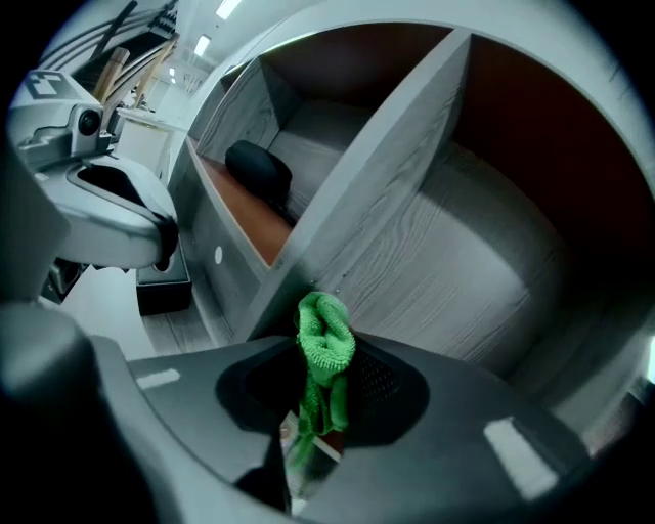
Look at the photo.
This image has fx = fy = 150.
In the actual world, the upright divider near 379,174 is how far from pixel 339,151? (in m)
About 0.181 m

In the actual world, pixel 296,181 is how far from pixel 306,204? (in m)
About 0.051 m

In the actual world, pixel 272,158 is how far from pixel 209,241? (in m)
About 0.374 m

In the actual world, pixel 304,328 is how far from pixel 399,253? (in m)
About 0.141 m

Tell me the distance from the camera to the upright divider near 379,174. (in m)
About 0.073 m

